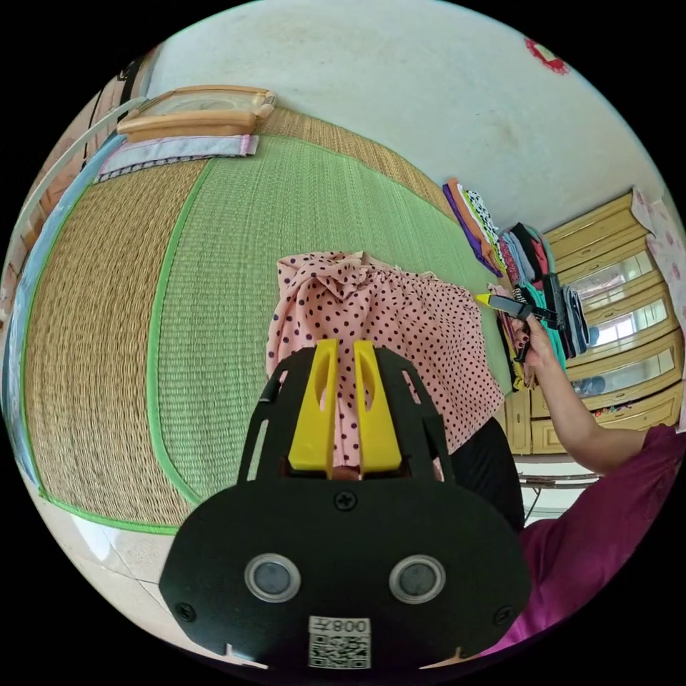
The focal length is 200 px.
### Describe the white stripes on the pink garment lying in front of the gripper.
The pink garment has dark polka dots rather than white stripes.

### I'd like the distance from the camera to the spot at pixel (309, 331). Measure in centimeters. Roughly is fine.
26cm

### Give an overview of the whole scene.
A fisheye view shows a black gripper with yellow jaws over a spotted garment laid on a woven mat. A person in a purple-red top reaches in from the right, holding another yellow-tipped gripper. Folded clothes are stacked near a wooden cabinet, and a pale wall rises behind the mat.

### How much further from the lens than the green mat near (236, 286) is the shirt near (400, 321) in centimeters? Roughly is fine.
13cm

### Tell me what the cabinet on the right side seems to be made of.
The cabinet seems to be made of light-coloured wood, with glass-like panels set into it.

### depth from camera for the spot at pixel (176, 443)
Measure in centimeters. Roughly is fine.
18cm

